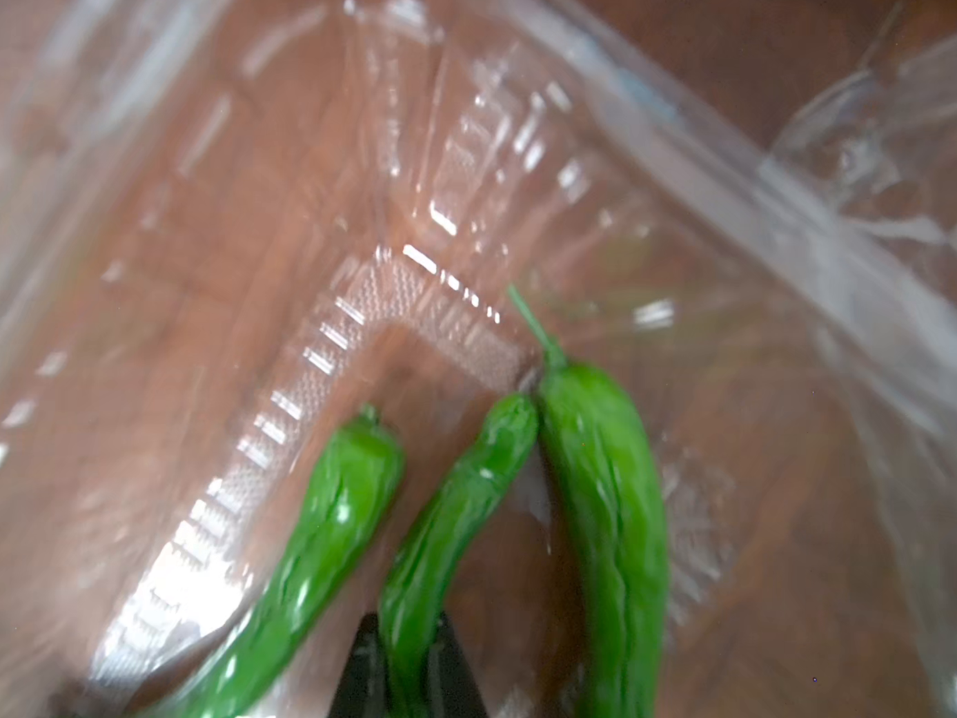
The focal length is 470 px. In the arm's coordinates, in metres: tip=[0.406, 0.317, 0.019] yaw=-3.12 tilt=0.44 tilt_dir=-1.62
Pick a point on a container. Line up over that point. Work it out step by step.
Container: at (253, 204)
Spot straight below the gripper: (419, 646)
Offset right in the picture ≈ -0.033 m
Offset up in the picture ≈ 0.083 m
Picture right, in the arm's axes = (cos(yaw), sin(yaw)) = (cos(-3.12), sin(-3.12)) = (-1.000, -0.022)
Picture up, in the arm's axes = (-sin(yaw), cos(yaw)) = (0.022, -1.000)
Move = offset right × picture right + offset up × picture up = -0.033 × (-1.000, -0.022) + 0.083 × (0.022, -1.000) = (0.035, -0.082) m
Target = tip + move = (0.406, 0.317) + (0.035, -0.082) = (0.441, 0.235) m
Distance to move = √(0.035² + (-0.082)²) = 0.089 m
Lined up before the move (within 0.02 m)? 0.089 ≥ 0.02, so no
